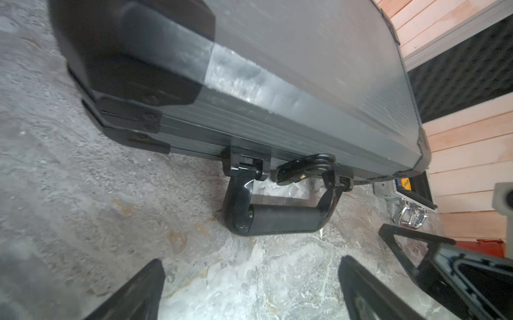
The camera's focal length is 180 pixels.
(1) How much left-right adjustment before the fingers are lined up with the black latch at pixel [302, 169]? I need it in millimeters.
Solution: 43 millimeters to the right
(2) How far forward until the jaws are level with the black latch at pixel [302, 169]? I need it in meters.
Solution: roughly 0.073 meters
